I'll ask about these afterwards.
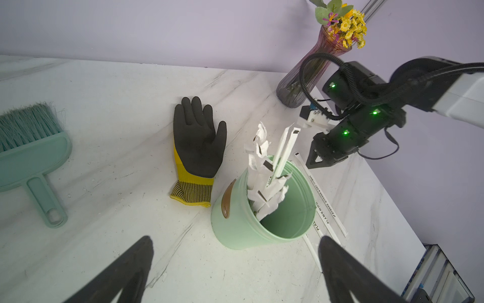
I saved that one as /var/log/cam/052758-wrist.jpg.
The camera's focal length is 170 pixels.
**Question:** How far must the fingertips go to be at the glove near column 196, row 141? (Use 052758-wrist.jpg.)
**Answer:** Estimated at 11.4 inches.

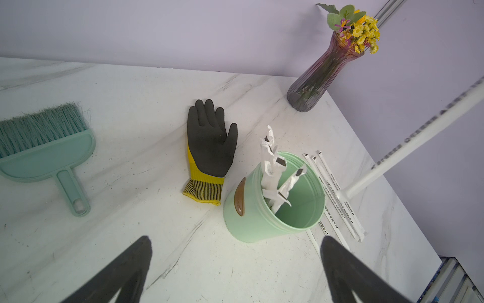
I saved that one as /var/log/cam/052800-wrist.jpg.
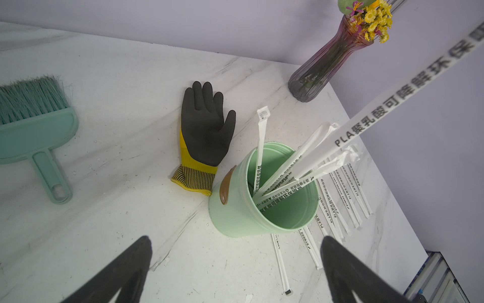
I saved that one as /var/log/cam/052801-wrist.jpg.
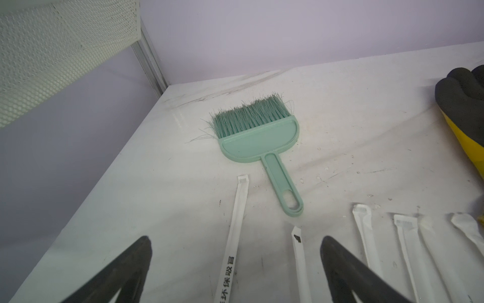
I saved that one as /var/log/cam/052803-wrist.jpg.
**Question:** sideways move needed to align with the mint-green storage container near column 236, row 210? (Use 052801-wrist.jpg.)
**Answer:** 0.1 inches to the left, more or less.

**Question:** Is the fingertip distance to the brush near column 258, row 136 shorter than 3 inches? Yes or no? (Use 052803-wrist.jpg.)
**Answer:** no

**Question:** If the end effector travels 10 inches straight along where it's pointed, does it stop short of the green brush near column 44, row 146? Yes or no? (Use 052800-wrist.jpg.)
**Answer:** no

